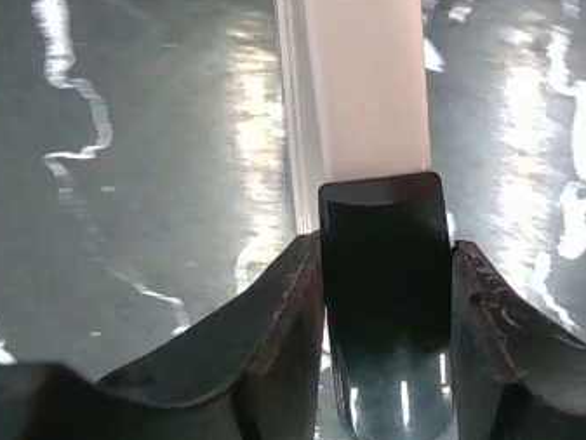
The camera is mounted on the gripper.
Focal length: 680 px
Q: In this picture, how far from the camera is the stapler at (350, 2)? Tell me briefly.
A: I'd say 13.0 centimetres.
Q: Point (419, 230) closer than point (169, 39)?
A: Yes
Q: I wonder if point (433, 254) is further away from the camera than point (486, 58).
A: No
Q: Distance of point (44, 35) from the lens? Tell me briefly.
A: Estimated at 18.2 centimetres.
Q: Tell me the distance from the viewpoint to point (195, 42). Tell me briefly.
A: About 17.9 centimetres.
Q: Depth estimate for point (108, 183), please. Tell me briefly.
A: The depth is 19.7 centimetres.
